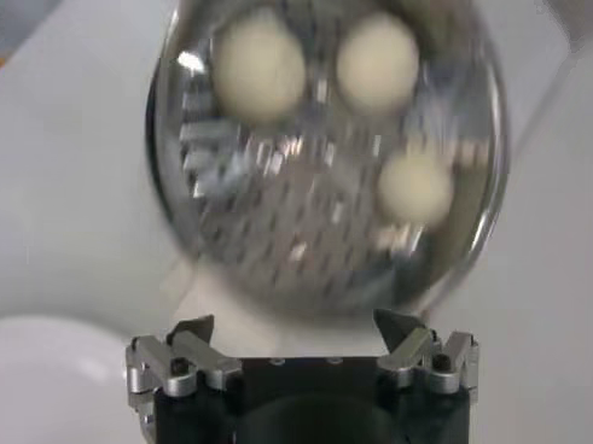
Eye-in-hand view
Operator: For this image, is the surface at (365, 126) less than 53 centimetres away from the camera?
Robot: Yes
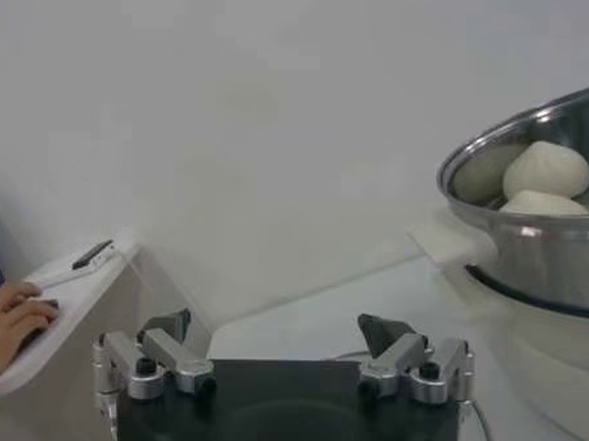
Operator: For this image, is the surface at (35, 137) less than 40 centimetres away from the camera?
Robot: No
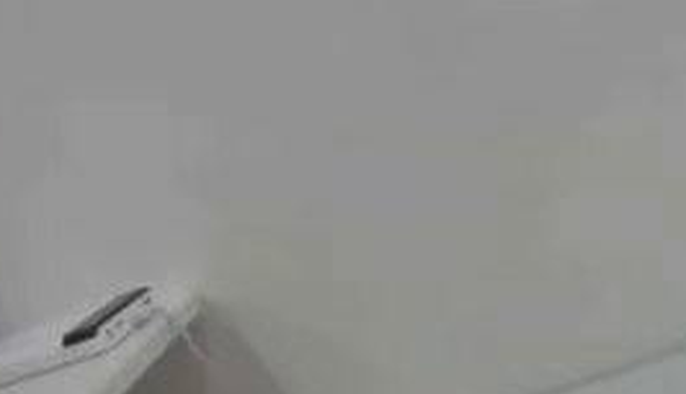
Operator: For this image, is the surface at (540, 132) less than 31 centimetres away from the camera?
Robot: No
